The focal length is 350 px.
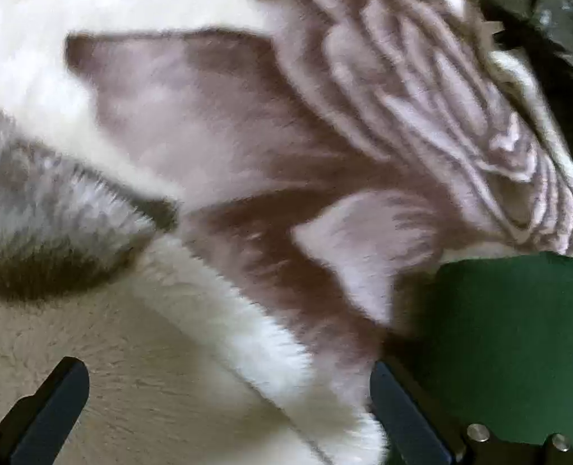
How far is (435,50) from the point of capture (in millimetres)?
291

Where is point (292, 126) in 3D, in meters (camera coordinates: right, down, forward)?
(0.006, -0.067, 0.212)

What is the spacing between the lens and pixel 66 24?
0.523 feet

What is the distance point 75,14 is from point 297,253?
0.698 ft

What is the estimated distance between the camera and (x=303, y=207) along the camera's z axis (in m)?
0.201

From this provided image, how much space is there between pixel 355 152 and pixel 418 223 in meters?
0.065

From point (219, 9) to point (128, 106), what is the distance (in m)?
0.099

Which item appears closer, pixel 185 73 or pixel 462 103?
pixel 185 73

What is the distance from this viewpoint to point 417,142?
0.252 m

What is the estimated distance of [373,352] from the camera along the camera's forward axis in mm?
196

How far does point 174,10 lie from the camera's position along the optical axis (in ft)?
0.612

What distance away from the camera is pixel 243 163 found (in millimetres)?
193

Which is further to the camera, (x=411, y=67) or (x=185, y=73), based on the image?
(x=411, y=67)

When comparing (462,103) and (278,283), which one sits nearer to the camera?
(278,283)

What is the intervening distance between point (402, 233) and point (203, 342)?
0.466ft

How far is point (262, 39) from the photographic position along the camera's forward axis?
22.1 cm

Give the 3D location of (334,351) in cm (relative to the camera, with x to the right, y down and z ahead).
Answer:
(2.9, 6.7, 18.8)

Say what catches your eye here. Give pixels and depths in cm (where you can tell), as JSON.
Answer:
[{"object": "fluffy blanket", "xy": [169, 47], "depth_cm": 19.0}, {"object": "green garment", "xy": [522, 327]}]
